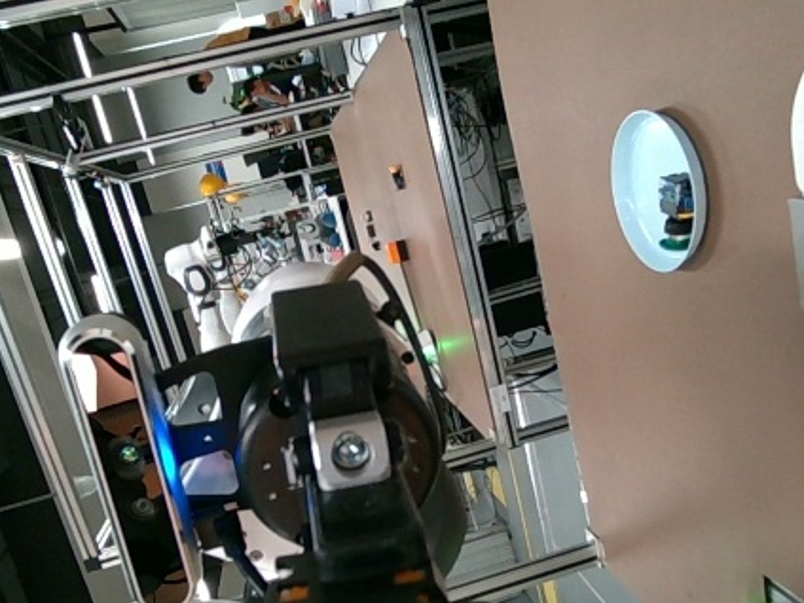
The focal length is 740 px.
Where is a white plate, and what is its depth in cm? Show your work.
Position in the image: (653, 146)
Endpoints: (650, 111), (667, 271)
Size in pixels = sqrt((667 - 650)**2 + (271 - 111)**2) = 161 px
True size ~ 18.3 cm
Distance = focal length * true size / size in pixels = 740 * 18.3 / 161 = 84.1 cm
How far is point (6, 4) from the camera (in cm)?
106.3
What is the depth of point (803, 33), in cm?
58.1
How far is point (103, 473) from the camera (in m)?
0.258
